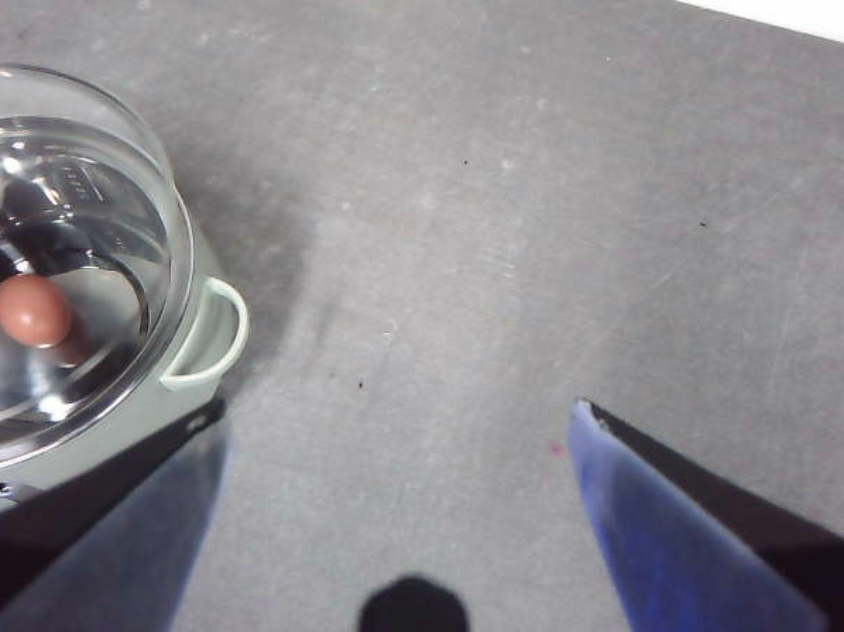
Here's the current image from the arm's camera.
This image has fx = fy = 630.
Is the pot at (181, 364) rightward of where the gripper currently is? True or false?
false
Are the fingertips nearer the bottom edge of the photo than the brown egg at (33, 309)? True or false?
true
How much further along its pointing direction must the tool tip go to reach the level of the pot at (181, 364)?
22.3 cm
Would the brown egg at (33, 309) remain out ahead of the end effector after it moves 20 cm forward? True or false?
true
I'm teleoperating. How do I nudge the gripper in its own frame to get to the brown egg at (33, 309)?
left: 23.9 cm, then down: 8.8 cm, then forward: 26.7 cm
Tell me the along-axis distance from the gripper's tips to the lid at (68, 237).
35.3 cm
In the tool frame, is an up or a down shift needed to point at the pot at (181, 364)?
down
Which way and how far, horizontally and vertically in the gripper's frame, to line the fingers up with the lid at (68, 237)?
left: 25.4 cm, then down: 6.5 cm
